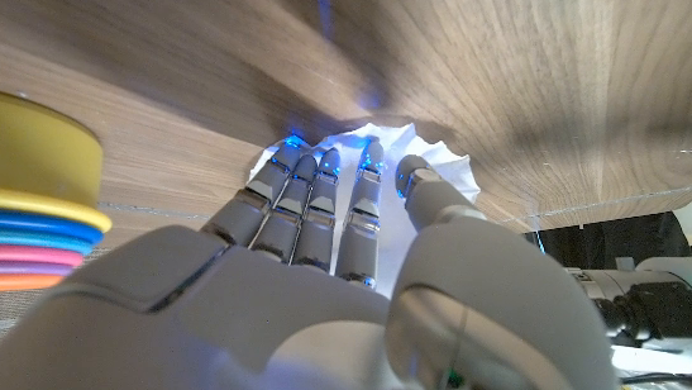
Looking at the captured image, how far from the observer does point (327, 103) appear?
143 mm

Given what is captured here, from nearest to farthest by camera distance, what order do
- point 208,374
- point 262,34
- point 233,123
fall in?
point 208,374 → point 262,34 → point 233,123

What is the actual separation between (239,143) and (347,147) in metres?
0.065

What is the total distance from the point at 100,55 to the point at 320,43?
0.082m

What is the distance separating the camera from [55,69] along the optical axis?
10.6 cm

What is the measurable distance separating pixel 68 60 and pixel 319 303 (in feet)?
0.416

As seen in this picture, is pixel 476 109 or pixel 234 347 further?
pixel 476 109

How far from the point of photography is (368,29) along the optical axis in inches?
4.18

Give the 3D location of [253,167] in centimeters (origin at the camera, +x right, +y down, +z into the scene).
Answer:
(-6.7, -1.8, 20.1)

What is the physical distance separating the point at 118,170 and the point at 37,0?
12.4 centimetres

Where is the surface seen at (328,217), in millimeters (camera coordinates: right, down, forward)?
(-8, 9, 122)

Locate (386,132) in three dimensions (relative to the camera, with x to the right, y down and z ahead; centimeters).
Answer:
(2.4, -3.4, 17.1)

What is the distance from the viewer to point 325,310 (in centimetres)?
6.0

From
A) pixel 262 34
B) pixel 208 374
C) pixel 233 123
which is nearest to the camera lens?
pixel 208 374

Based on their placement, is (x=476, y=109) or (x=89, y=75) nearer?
(x=89, y=75)

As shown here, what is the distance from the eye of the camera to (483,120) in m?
0.177

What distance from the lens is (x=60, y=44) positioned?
9.7cm

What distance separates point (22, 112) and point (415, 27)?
169mm

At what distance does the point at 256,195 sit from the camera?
110mm

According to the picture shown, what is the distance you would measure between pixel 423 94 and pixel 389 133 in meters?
0.032

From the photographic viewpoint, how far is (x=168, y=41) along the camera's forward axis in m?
0.101

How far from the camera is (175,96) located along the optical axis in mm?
126
